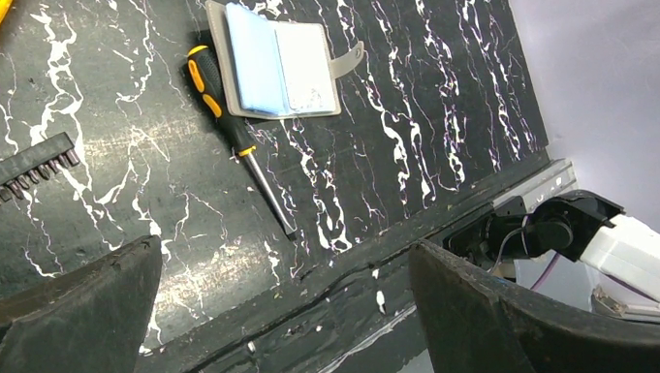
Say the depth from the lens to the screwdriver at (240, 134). Maybe 37.6 cm.
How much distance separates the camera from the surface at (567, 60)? Roughly 74.4 cm from the viewpoint.
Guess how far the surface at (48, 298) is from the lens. It's about 8.2 cm away.
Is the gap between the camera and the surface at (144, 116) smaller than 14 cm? no
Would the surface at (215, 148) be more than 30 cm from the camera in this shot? yes
